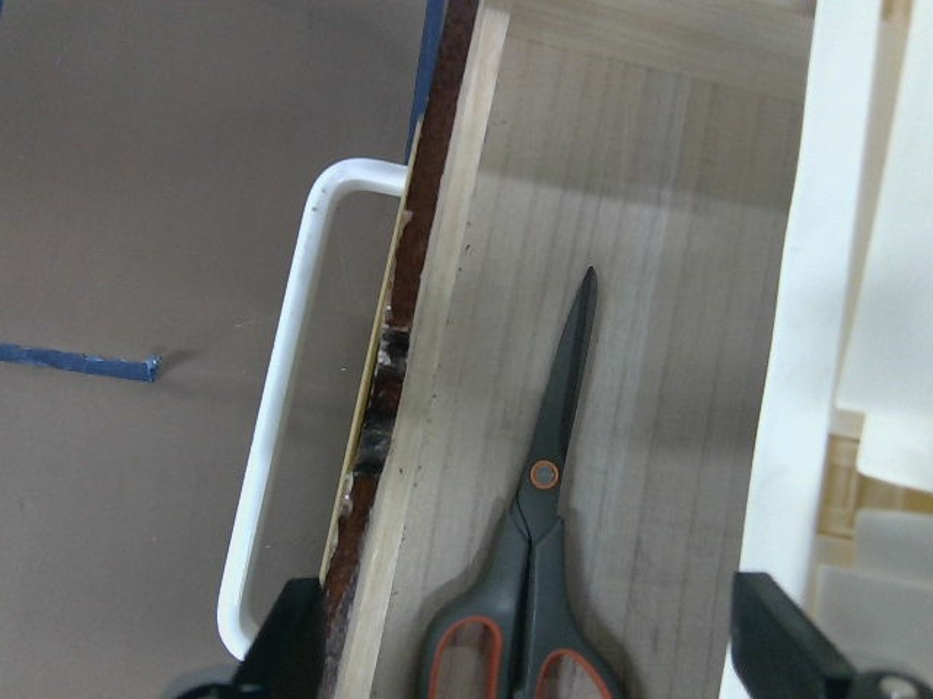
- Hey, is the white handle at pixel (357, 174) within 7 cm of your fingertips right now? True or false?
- False
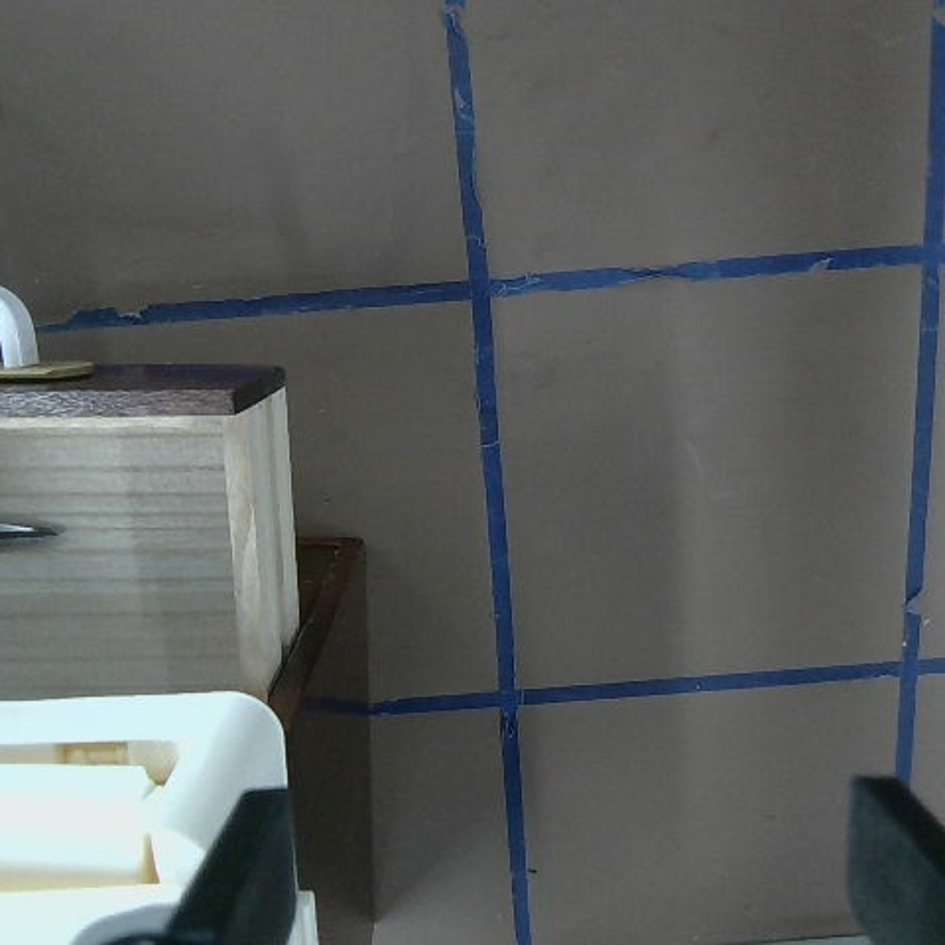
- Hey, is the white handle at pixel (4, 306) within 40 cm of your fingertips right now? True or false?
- True
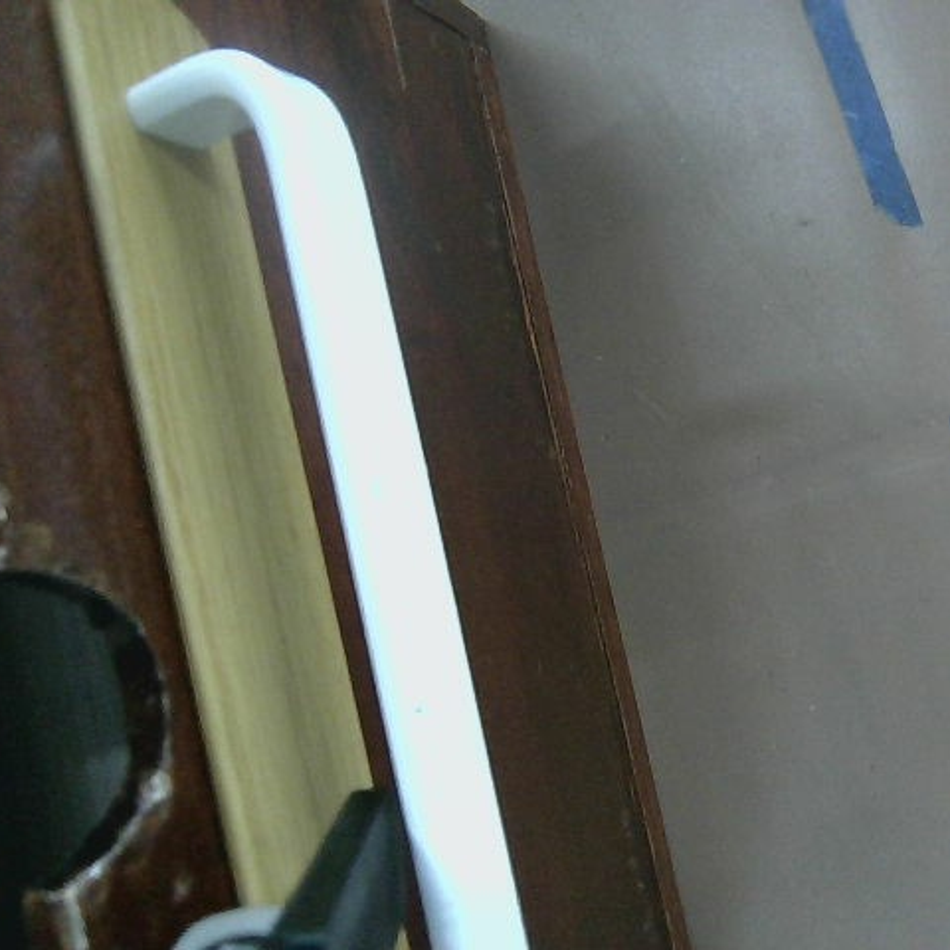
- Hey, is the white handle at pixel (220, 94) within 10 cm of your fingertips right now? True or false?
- False
